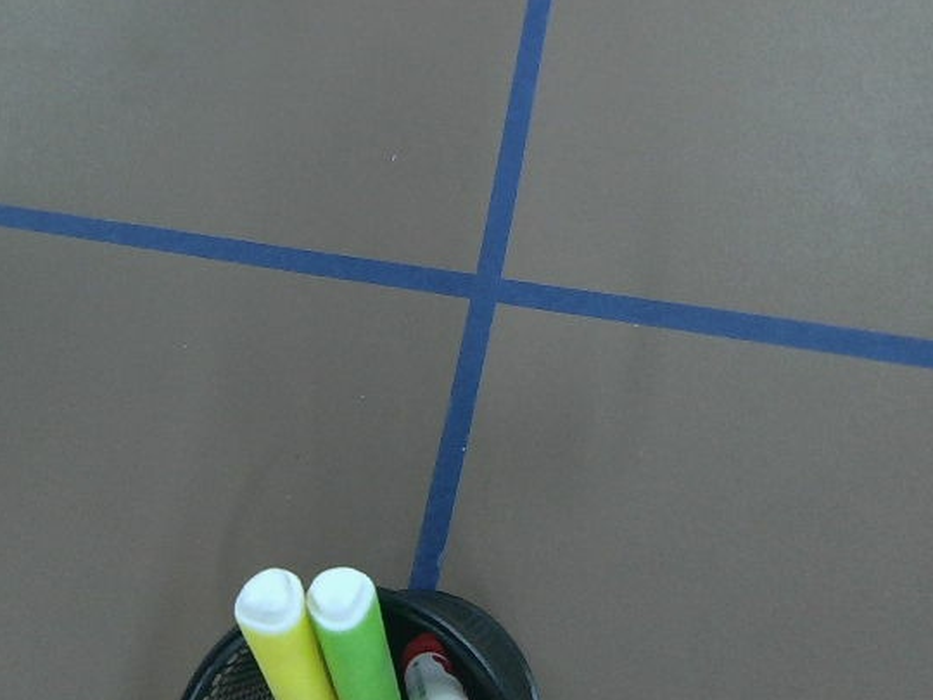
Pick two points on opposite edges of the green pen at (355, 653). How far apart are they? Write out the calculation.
True size ≈ 1.4 cm
Edge pixels: (326, 661), (387, 646)
Size in pixels = √((387 − 326)² + (661 − 646)²) = 63 px
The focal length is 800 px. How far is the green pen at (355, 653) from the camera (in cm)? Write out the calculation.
Distance = focal length × true size / size in pixels = 800 × 1.4 / 63 = 17.8 cm
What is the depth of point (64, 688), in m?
0.303
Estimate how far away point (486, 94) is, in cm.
33.4
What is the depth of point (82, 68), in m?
0.383
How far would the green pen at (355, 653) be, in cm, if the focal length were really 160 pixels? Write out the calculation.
Distance = focal length × true size / size in pixels = 160 × 1.4 / 63 = 3.6 cm
